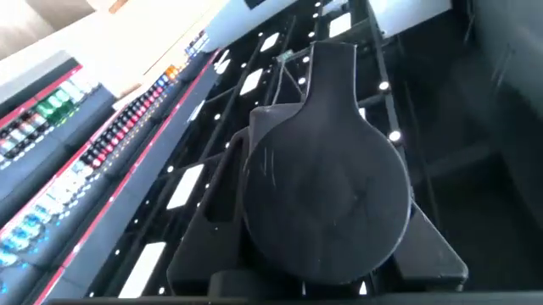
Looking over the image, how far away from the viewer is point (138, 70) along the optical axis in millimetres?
743

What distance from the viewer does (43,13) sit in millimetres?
564

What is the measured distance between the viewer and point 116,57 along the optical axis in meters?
0.720
